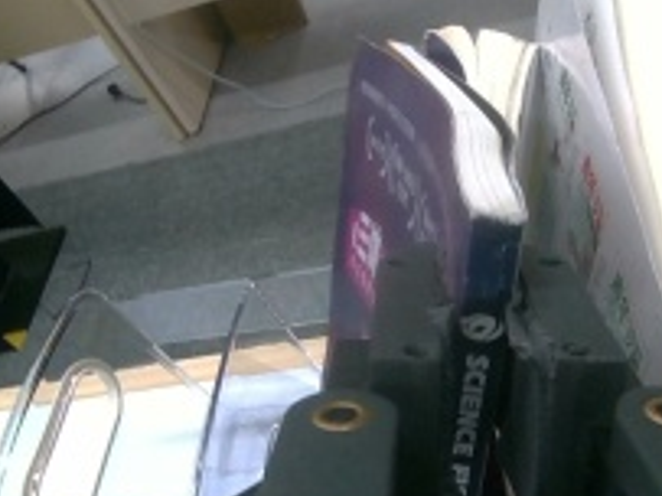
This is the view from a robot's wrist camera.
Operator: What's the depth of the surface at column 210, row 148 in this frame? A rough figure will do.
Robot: 1.8m
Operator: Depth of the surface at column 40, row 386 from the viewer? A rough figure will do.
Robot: 0.3m
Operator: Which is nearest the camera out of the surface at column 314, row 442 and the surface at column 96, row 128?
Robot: the surface at column 314, row 442
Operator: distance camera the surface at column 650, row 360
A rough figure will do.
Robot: 0.1m
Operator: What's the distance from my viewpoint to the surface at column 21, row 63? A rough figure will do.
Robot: 2.5m
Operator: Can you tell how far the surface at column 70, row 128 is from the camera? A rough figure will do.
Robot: 2.1m
